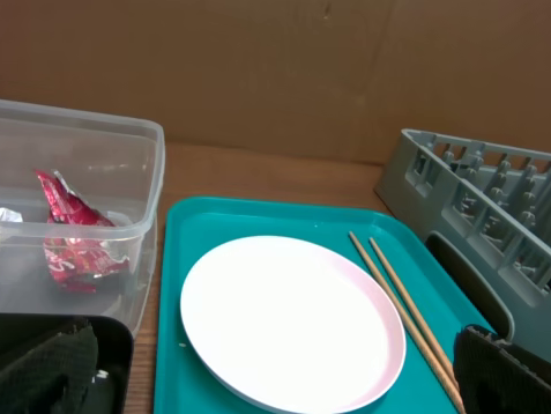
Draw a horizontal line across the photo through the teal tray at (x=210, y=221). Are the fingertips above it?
No.
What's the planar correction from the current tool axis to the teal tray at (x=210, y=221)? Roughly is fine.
Go 7 cm left and 13 cm down.
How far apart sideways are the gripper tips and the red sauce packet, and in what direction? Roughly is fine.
Something like 11 cm left.
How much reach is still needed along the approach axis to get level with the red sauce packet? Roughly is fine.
The red sauce packet is 12 cm ahead.
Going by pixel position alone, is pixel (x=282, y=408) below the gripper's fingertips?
Yes.
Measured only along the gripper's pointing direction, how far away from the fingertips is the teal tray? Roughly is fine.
About 30 cm, forward only.
